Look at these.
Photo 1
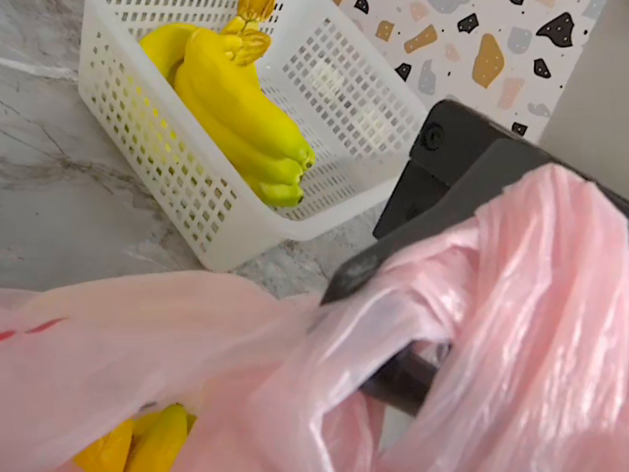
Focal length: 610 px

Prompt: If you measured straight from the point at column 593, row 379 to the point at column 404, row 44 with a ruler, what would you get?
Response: 78.3 centimeters

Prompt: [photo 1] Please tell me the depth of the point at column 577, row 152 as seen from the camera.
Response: 15.7 centimeters

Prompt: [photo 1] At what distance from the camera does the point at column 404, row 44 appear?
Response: 82.9 centimeters

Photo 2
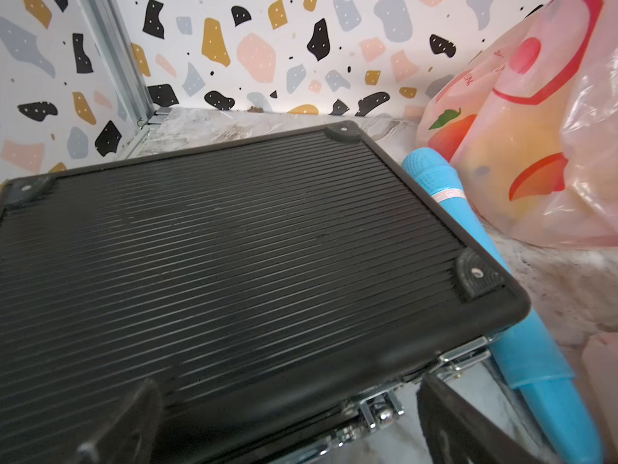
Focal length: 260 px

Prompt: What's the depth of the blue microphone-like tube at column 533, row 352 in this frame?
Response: 15.8 centimeters

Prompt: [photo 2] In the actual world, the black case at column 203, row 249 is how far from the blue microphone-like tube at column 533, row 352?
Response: 19.9 centimeters

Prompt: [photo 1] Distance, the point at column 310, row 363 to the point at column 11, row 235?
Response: 35.7 centimeters

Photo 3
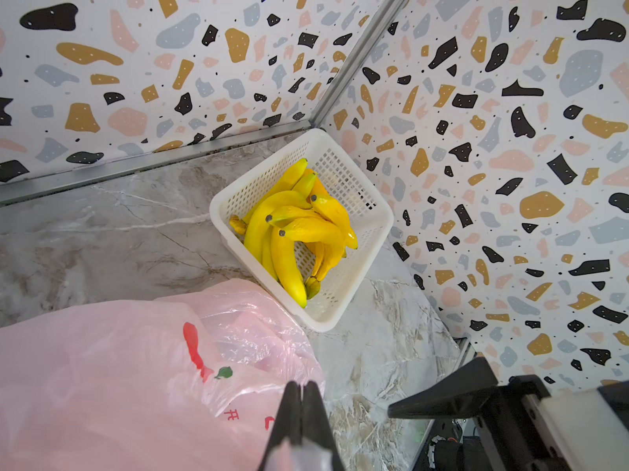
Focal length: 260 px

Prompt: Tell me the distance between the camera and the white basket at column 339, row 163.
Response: 59.9 centimeters

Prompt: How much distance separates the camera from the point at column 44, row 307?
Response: 31.5 centimeters

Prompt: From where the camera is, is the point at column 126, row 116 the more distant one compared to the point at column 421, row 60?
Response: no

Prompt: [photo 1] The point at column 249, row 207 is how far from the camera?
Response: 39.5 centimeters

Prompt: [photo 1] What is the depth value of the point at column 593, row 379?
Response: 9.9 centimeters

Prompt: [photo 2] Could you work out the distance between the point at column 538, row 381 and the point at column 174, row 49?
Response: 49.5 centimeters

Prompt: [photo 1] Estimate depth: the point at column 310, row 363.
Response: 10.0 centimeters

